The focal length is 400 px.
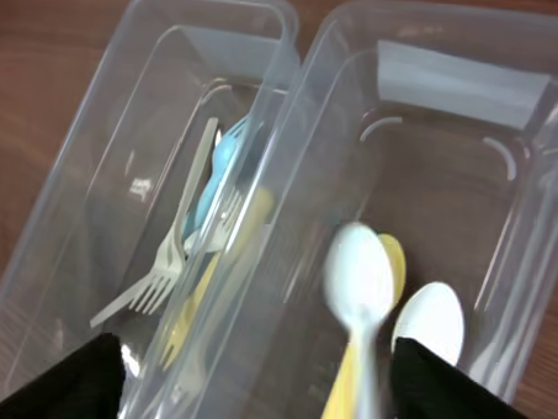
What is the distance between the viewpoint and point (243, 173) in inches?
11.90

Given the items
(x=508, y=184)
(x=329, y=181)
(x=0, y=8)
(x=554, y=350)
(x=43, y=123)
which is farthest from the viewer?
(x=0, y=8)

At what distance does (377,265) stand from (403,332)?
0.043m

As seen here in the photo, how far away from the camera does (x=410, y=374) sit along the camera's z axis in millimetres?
85

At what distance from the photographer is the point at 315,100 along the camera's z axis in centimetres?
24.0

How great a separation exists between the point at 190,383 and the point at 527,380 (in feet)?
0.708

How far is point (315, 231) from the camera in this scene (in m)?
0.288

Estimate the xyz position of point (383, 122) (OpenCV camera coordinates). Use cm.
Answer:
(7.4, -6.2, 28.8)

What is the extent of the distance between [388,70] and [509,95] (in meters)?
0.067

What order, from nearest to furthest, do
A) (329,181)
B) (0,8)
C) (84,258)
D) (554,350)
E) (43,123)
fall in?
(554,350) → (329,181) → (84,258) → (43,123) → (0,8)

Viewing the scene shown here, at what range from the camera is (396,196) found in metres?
0.275

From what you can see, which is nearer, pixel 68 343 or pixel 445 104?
pixel 445 104

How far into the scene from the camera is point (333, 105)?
27.1 cm

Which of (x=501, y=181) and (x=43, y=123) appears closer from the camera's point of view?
(x=501, y=181)

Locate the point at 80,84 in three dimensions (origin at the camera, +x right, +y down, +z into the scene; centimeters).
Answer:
(-20.6, -13.0, 40.1)

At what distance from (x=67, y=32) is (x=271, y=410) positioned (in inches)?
17.07

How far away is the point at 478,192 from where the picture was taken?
0.259 meters

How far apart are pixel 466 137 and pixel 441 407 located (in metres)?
0.233

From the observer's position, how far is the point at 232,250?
0.297 meters

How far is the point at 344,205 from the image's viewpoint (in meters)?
0.285

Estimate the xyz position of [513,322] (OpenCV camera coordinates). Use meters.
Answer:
(0.132, 0.064, 0.233)

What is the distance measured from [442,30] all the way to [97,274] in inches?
12.33
